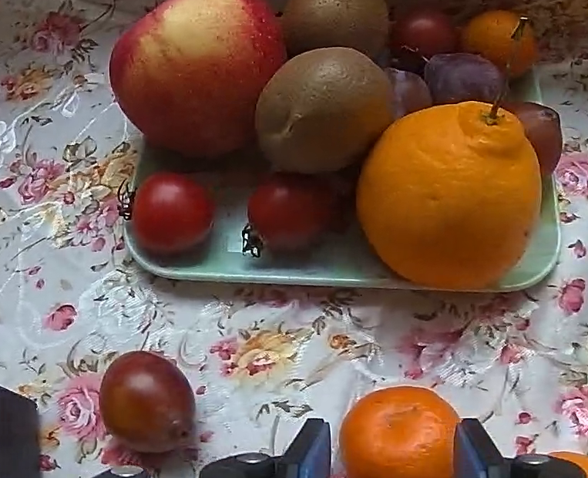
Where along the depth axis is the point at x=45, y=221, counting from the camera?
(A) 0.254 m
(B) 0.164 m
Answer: A
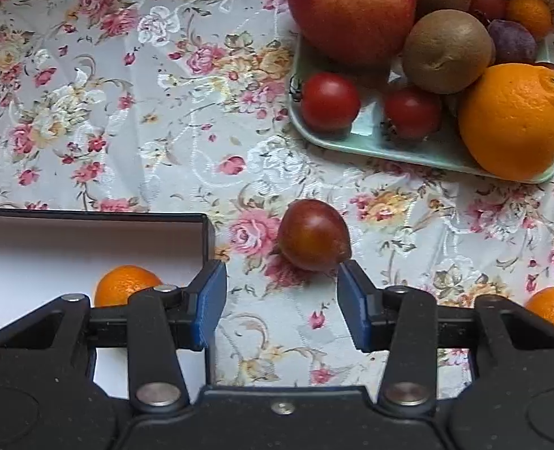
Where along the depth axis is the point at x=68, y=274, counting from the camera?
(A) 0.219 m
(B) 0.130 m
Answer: A
